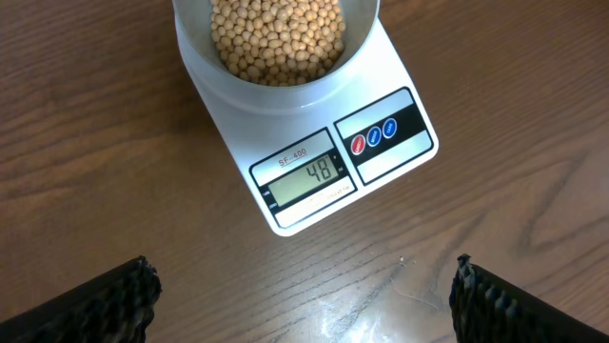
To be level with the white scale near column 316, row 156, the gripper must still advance 5.8 in.
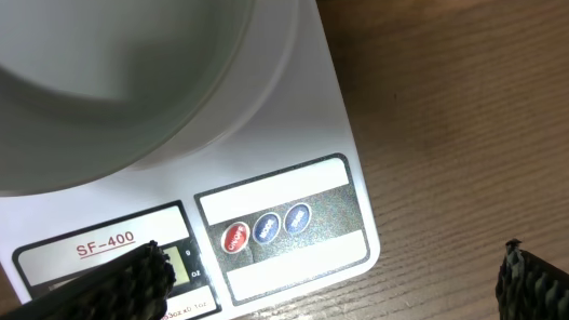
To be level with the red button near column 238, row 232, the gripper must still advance 2.0 in.
